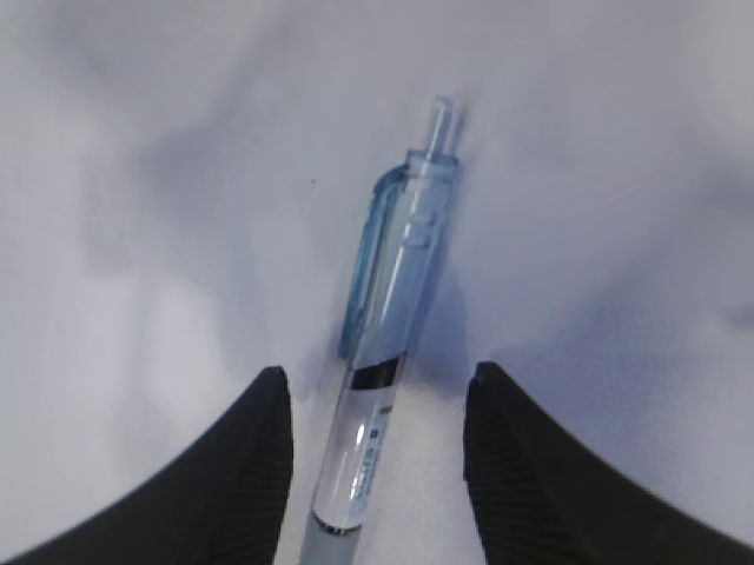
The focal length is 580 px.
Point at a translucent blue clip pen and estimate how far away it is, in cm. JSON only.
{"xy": [404, 224], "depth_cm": 12.1}
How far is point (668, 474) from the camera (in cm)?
12.9
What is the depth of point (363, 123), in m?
0.13
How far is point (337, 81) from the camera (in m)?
0.12
